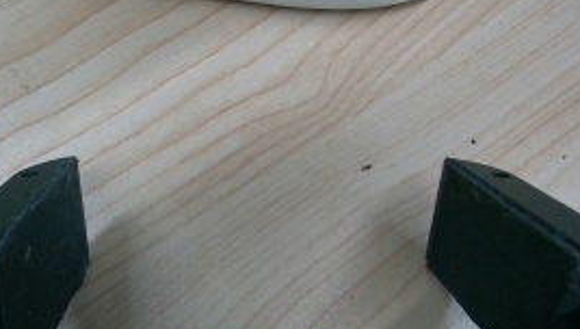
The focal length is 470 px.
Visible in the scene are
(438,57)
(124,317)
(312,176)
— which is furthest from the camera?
(438,57)

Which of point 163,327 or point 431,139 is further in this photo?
point 431,139

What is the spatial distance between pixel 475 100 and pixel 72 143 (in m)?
0.102

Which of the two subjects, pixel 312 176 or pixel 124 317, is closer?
pixel 124 317

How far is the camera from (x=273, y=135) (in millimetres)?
117

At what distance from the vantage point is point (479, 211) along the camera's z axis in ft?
0.268

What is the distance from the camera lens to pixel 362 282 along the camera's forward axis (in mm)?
102

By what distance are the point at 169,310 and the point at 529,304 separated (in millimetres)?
64

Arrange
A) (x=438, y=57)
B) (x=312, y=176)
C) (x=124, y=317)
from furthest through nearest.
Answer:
1. (x=438, y=57)
2. (x=312, y=176)
3. (x=124, y=317)

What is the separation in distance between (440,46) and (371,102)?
0.029 m

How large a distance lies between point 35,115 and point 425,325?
10.2 cm

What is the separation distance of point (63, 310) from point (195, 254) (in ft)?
0.100

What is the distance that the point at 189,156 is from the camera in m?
0.111

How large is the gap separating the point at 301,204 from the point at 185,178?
28 mm

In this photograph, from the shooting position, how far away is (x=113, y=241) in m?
0.098

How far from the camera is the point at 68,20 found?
0.126 meters

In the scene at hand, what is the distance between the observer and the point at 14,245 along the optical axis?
6.3 centimetres

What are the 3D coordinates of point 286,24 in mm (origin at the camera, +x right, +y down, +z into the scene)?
(-1, -39, 134)

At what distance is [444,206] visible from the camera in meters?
0.090

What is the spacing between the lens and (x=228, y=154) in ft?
0.368

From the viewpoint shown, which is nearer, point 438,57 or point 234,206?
point 234,206

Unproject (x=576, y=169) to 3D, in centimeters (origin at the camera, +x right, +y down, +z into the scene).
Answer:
(6.8, 0.2, 12.3)

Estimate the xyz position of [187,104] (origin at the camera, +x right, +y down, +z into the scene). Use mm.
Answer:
(-26, -15, 118)
